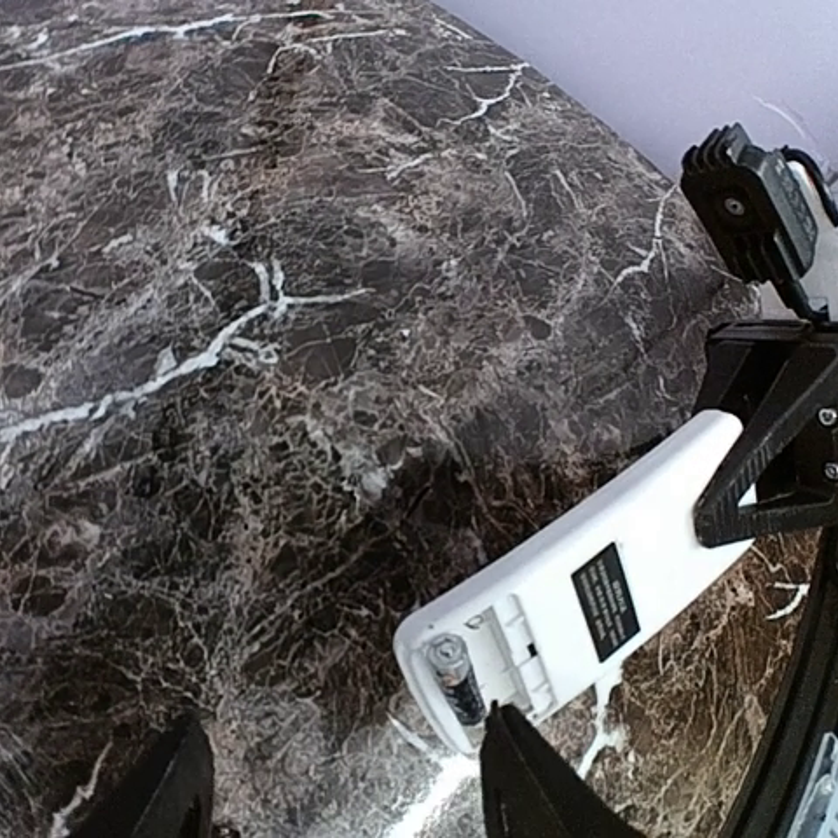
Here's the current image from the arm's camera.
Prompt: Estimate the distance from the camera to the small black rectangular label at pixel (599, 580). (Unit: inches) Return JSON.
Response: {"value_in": 6.0}

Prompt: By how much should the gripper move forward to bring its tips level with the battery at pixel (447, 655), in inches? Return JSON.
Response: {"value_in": 1.7}

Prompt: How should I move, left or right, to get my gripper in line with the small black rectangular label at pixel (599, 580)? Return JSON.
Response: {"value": "right"}

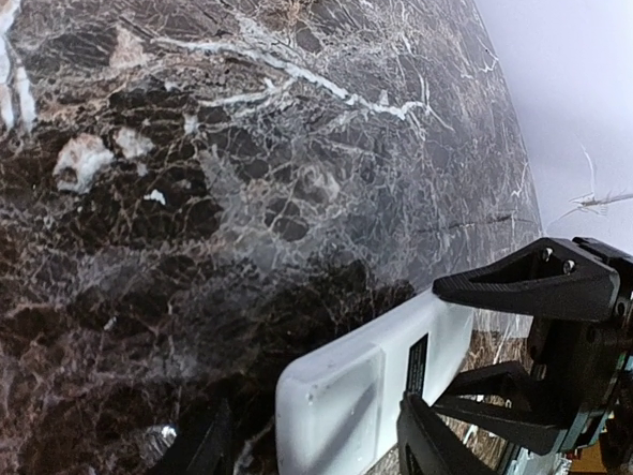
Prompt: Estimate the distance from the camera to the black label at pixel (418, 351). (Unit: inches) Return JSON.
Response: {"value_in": 5.0}

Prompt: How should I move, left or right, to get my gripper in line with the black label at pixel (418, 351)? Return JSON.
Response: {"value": "right"}

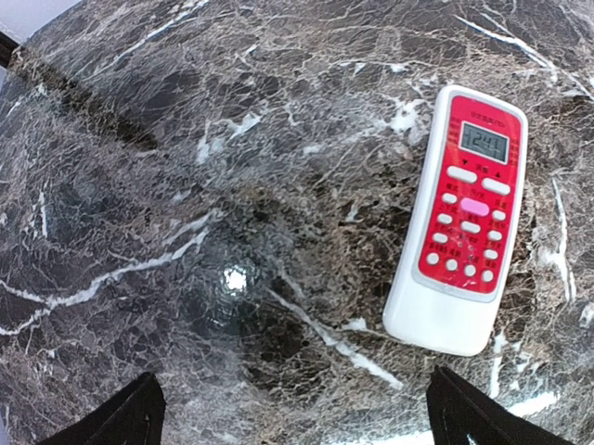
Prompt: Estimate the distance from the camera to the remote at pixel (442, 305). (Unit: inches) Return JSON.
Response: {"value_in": 5.1}

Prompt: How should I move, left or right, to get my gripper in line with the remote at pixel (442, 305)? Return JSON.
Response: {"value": "right"}

